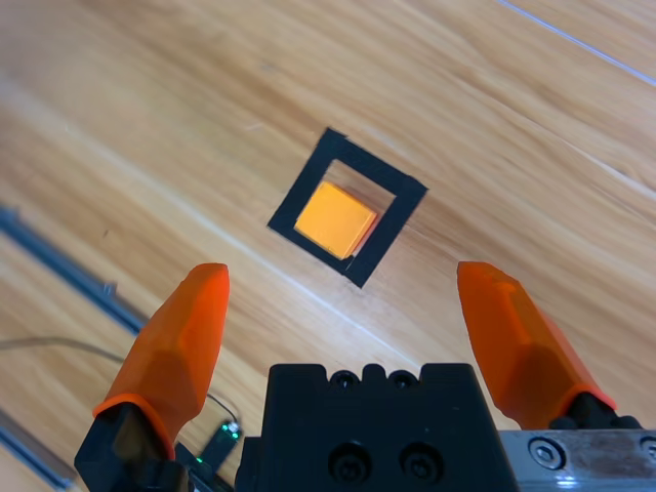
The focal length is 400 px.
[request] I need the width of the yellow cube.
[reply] 4.5 cm.
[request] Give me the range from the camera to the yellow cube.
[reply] 27.1 cm.
